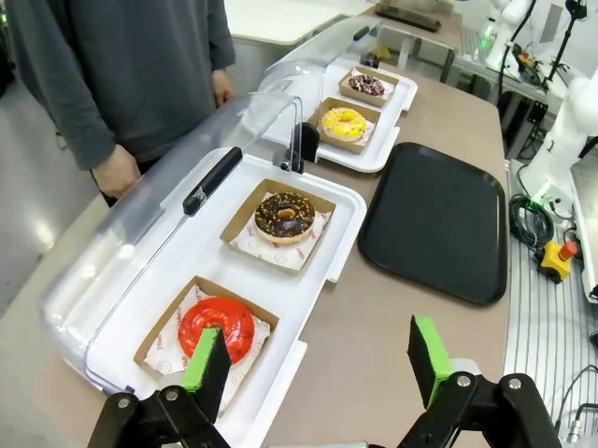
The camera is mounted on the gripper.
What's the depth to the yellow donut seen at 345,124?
About 68.3 cm from the camera.

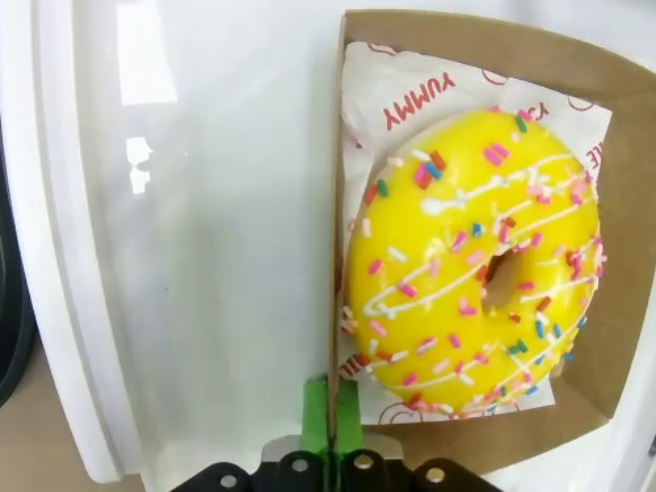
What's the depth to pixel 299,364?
About 14.5 cm from the camera.

